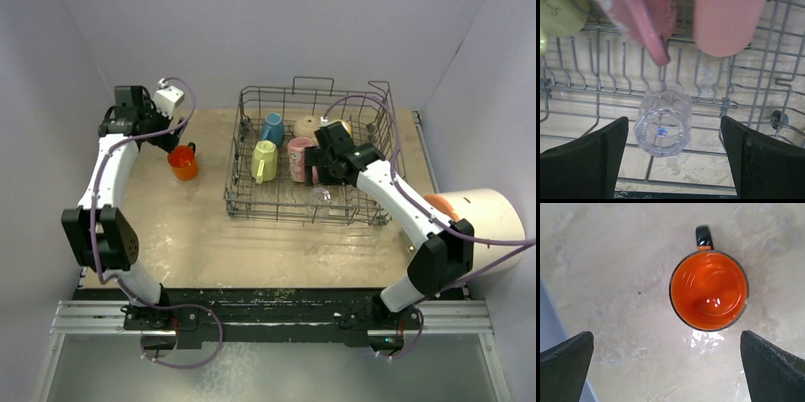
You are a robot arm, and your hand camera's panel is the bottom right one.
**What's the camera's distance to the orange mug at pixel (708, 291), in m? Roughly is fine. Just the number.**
0.34

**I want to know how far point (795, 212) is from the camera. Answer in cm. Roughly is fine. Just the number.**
32

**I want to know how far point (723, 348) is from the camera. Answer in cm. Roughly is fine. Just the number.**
35

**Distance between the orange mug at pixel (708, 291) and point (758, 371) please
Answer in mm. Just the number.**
230

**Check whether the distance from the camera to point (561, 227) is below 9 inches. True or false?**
false

